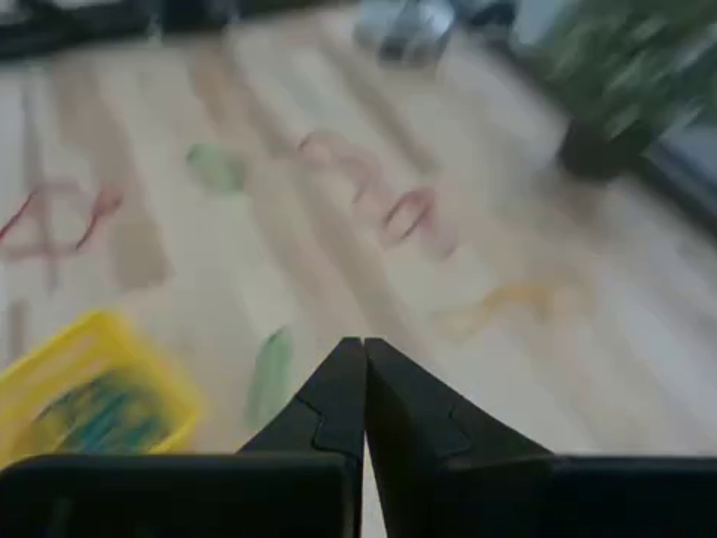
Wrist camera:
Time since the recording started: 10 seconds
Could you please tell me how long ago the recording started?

10 seconds ago

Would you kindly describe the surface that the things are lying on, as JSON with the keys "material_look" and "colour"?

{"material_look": "wood", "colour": "light beige with brown streaks"}

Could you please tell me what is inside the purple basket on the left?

The basket on the left is actually yellow, and it has something teal or dark green in it.

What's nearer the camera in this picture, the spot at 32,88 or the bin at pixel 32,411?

the bin at pixel 32,411

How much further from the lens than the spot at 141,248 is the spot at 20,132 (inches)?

2.9 in

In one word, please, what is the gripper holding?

Nothing

